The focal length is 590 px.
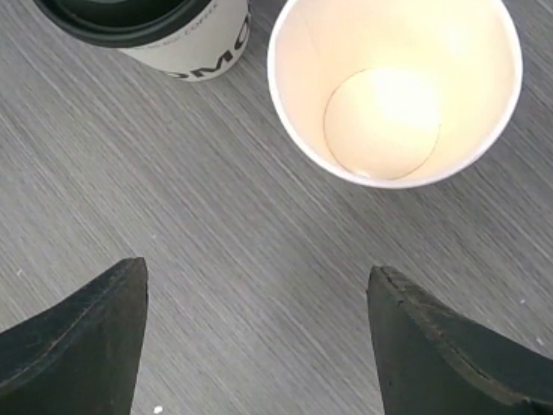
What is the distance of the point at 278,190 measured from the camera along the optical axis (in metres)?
0.32

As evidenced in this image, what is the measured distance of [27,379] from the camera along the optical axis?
0.07m

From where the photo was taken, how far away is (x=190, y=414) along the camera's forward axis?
12.73 inches

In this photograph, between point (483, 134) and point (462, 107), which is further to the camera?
point (462, 107)

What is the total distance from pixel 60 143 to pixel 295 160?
13.9 centimetres

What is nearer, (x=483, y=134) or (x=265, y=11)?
(x=483, y=134)

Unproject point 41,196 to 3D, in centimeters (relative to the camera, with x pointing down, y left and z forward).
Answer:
(-0.7, 13.9, 34.3)

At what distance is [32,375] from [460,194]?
268 millimetres

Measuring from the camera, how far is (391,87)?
0.32 m

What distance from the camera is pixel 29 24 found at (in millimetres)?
351

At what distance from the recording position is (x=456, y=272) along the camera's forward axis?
308 mm

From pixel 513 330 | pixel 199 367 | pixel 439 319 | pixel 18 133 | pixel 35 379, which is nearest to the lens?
pixel 35 379

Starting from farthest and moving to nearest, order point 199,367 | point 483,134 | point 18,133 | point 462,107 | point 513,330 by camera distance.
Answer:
point 18,133
point 199,367
point 513,330
point 462,107
point 483,134

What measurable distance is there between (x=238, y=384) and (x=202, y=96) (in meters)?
0.16

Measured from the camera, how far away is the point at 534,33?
310 millimetres

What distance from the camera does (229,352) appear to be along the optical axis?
322mm

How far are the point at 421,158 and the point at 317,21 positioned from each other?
110 mm

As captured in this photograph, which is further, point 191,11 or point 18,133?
point 18,133

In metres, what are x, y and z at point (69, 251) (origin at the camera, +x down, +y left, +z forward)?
(0.026, 0.120, 0.339)

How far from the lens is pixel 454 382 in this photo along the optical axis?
0.270ft

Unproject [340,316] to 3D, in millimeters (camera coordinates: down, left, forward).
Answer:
(58, -34, 315)

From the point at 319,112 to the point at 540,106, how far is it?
116mm

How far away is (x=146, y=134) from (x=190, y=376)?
139mm
